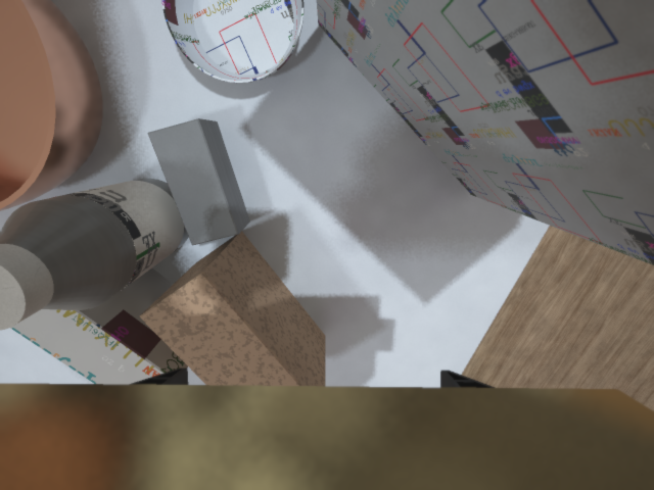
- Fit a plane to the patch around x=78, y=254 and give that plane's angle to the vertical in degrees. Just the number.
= 31
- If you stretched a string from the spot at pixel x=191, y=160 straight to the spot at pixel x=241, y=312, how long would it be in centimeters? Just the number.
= 9.2
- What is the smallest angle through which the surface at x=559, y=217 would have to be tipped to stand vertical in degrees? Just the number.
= 0
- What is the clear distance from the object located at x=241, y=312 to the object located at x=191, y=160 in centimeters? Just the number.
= 0.5
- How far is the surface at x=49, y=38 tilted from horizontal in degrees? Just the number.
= 88
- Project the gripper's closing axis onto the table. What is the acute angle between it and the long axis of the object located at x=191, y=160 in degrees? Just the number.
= 77
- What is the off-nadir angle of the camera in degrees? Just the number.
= 18
